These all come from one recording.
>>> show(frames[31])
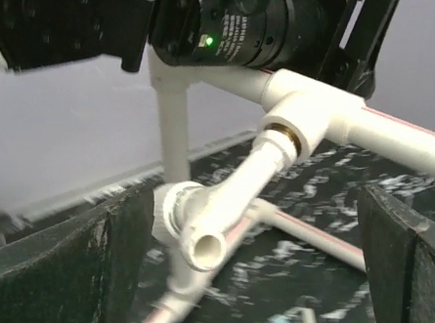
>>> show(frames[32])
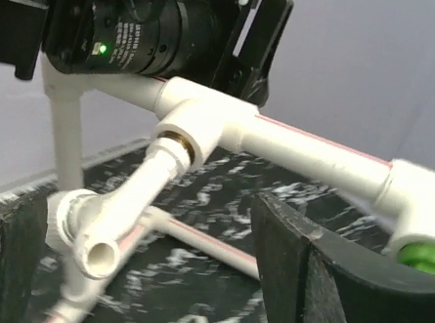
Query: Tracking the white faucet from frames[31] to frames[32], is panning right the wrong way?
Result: Yes
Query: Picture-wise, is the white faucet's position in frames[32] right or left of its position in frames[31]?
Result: Left
